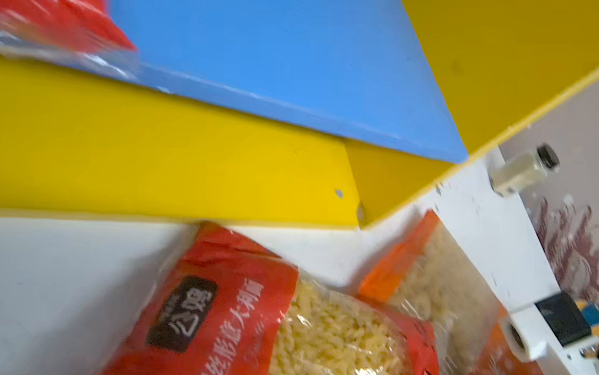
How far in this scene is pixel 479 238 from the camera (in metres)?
0.538

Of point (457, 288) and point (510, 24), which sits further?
point (457, 288)

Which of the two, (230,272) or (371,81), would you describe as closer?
(230,272)

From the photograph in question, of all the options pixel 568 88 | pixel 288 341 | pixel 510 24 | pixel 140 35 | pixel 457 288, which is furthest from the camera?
pixel 457 288

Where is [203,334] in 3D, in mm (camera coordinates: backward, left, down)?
(-200, 52, 76)

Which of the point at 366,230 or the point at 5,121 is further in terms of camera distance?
the point at 366,230

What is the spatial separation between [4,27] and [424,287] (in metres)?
0.350

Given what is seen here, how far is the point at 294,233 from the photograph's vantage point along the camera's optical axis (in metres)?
0.348

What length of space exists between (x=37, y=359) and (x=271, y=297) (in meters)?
0.131

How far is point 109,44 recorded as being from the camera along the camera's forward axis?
119mm

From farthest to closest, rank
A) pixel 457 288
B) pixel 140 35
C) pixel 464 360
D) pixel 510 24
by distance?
pixel 457 288 → pixel 464 360 → pixel 510 24 → pixel 140 35

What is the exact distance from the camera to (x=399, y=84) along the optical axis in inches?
11.39

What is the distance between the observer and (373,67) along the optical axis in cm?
27.5

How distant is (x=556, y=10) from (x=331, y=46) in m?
0.166

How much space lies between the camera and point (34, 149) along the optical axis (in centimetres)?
25.1

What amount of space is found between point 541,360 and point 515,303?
12.53 inches

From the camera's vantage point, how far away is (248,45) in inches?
8.01

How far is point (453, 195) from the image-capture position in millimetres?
556

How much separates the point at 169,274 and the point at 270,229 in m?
0.115

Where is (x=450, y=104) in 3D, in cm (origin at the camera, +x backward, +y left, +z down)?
(-32.1, -13.7, -6.9)

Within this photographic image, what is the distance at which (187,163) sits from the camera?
1.010 feet

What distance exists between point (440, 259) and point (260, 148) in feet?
0.743

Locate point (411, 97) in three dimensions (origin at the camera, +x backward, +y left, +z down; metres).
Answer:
(-0.290, -0.091, -0.067)
